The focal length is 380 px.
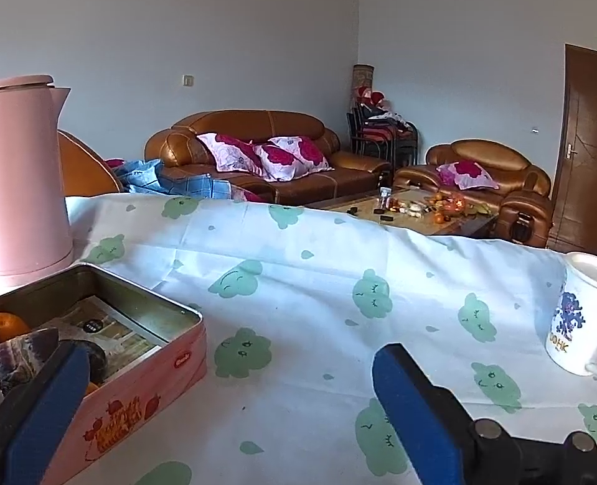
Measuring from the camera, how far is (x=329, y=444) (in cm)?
21.8

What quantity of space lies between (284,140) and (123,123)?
1306mm

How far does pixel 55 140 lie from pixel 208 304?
0.838 feet

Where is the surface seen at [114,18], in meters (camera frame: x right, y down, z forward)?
(-1.221, -1.598, 2.125)

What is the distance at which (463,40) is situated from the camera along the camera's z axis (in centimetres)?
357.6

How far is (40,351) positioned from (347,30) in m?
4.849

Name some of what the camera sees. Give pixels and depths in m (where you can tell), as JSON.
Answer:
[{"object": "mug", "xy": [590, 321]}, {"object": "tablecloth", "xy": [319, 309], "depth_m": 0.369}]

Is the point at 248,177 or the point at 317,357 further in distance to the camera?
the point at 248,177

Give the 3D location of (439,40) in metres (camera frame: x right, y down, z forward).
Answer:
(1.714, -2.267, 3.737)

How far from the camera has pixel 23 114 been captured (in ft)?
0.978

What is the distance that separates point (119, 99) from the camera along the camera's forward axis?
2359 millimetres

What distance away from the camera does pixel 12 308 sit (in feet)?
0.802

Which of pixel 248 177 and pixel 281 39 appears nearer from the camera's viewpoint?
pixel 248 177

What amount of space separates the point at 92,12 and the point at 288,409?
277.5 cm

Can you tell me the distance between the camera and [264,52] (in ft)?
10.777

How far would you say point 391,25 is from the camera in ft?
13.204

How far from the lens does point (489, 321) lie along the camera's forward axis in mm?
379

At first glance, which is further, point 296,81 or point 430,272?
point 296,81
